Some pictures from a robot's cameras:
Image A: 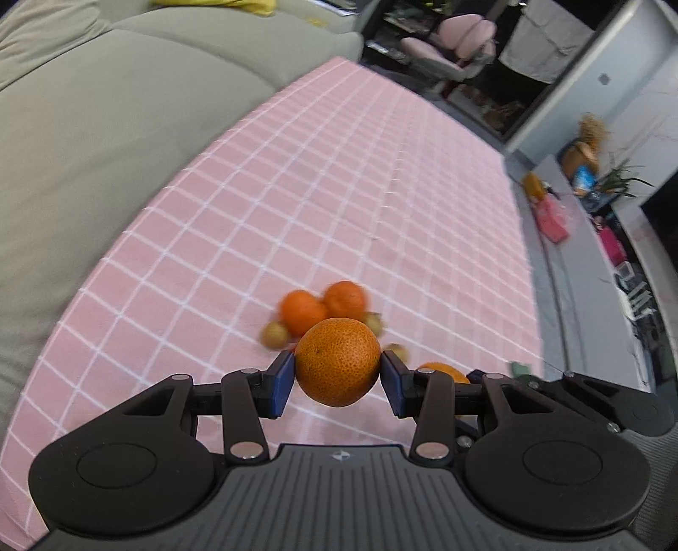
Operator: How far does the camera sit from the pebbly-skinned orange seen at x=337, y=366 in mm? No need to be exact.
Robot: 133 millimeters
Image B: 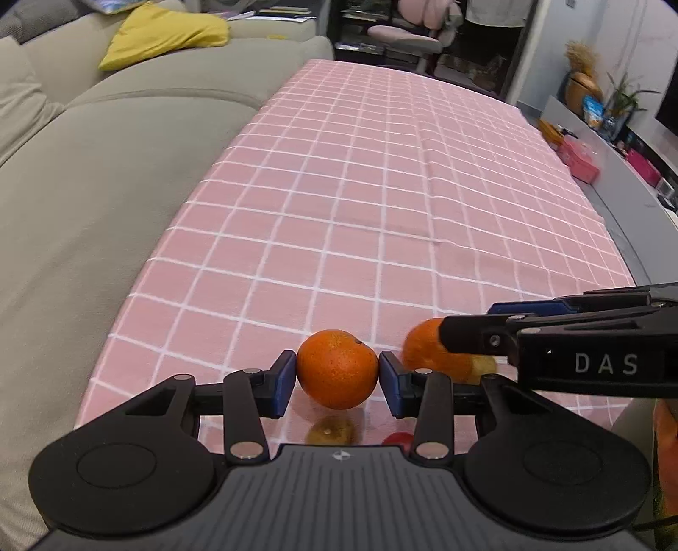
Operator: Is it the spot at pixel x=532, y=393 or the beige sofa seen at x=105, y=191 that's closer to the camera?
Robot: the spot at pixel x=532, y=393
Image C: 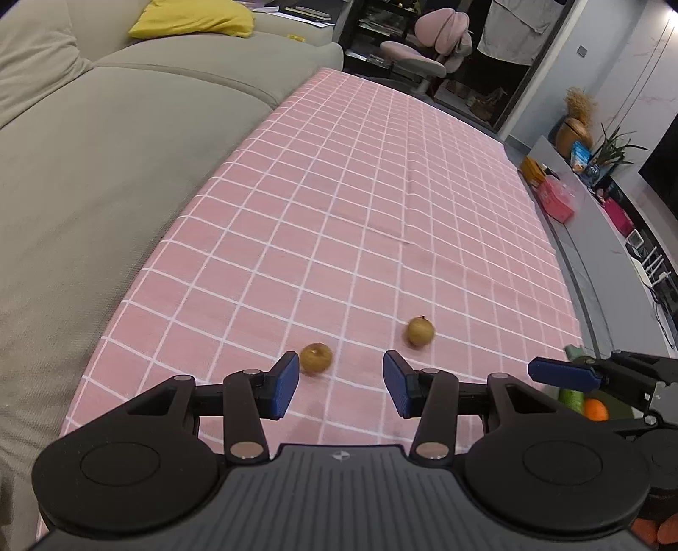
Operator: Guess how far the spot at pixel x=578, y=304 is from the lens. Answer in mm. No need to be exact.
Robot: 1206 millimeters
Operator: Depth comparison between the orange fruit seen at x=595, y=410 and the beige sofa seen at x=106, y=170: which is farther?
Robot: the beige sofa
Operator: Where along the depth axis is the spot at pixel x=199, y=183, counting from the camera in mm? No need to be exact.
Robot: 360 millimeters
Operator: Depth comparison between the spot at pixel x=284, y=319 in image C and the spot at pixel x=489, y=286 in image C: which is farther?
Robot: the spot at pixel x=489, y=286 in image C
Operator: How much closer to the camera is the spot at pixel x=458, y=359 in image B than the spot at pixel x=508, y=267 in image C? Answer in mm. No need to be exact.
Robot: 248 millimeters
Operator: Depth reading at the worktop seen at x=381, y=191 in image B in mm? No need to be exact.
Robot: 334 millimeters
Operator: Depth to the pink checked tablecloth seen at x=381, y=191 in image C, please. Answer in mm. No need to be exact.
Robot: 436 millimeters
